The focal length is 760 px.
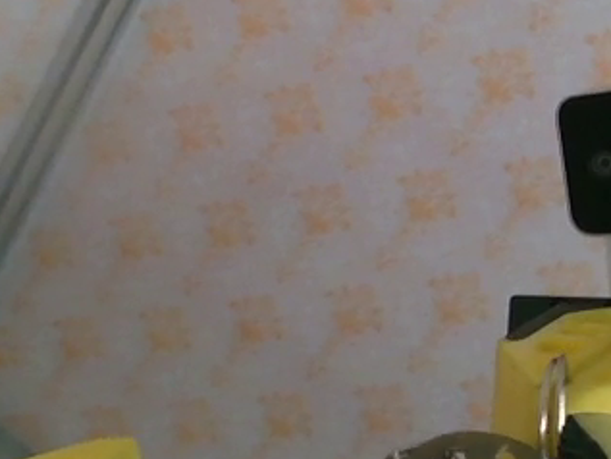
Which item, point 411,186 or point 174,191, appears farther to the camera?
point 174,191

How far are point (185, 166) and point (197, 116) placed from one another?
4.8 centimetres

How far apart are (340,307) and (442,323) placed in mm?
93

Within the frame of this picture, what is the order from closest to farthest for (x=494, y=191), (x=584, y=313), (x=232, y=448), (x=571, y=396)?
1. (x=571, y=396)
2. (x=584, y=313)
3. (x=494, y=191)
4. (x=232, y=448)

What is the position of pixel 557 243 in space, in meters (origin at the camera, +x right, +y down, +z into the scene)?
(0.213, 0.012, 0.632)

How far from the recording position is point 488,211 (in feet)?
2.112

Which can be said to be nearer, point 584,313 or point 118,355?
point 584,313

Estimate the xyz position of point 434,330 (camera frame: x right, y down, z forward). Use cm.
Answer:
(11.4, 8.8, 67.2)

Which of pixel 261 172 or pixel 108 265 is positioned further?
pixel 108 265

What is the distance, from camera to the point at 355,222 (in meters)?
0.677

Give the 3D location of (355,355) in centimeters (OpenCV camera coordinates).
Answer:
(4.6, 11.3, 69.6)

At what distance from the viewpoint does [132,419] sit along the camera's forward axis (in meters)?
0.771

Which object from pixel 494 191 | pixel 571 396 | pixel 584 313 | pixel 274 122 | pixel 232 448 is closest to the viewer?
pixel 571 396

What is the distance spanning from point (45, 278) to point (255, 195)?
24.0 cm

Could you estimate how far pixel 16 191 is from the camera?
737 millimetres

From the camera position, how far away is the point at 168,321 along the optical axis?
0.743 meters

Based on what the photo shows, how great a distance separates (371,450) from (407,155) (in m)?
0.272

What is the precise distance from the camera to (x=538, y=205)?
631 millimetres

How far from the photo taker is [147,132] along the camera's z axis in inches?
28.30

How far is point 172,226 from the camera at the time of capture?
727 millimetres

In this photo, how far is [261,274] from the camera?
71.0 centimetres

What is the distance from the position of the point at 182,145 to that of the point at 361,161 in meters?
0.171
